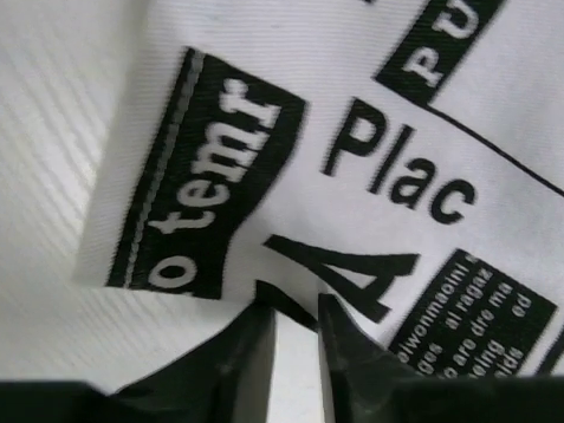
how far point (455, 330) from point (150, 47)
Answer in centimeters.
about 12.0cm
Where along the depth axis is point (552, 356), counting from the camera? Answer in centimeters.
about 15.1cm
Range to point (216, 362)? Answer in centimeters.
about 8.4cm
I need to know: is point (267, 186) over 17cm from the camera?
no
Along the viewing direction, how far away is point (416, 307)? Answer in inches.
about 5.6in
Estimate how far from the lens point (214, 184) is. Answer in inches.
about 4.7in
